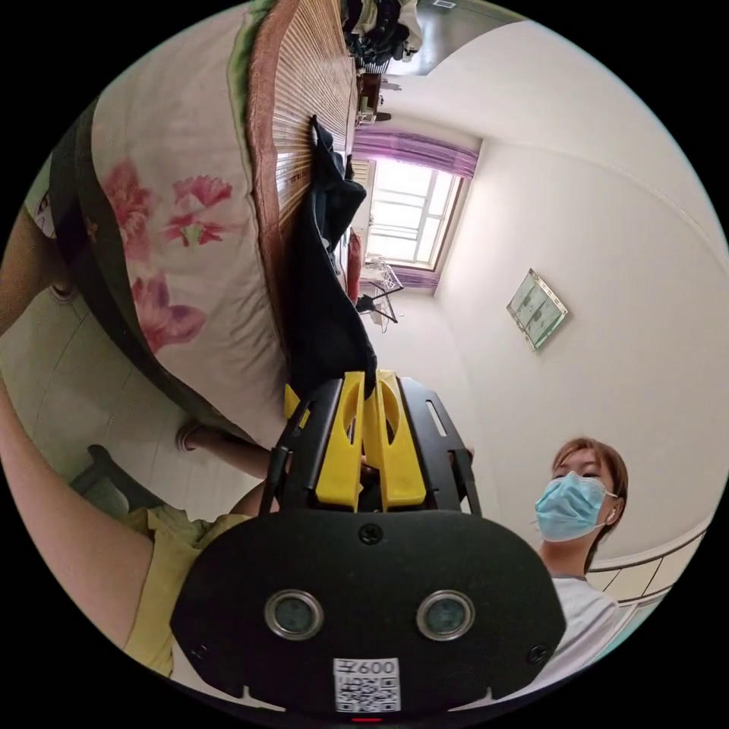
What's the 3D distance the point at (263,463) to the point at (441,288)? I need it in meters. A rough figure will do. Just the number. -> 6.17
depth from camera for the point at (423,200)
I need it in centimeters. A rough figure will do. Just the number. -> 411
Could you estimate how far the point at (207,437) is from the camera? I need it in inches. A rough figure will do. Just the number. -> 30
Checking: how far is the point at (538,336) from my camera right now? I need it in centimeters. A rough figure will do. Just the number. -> 238
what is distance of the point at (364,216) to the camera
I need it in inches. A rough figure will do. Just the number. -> 173
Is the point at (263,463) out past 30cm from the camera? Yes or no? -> Yes.
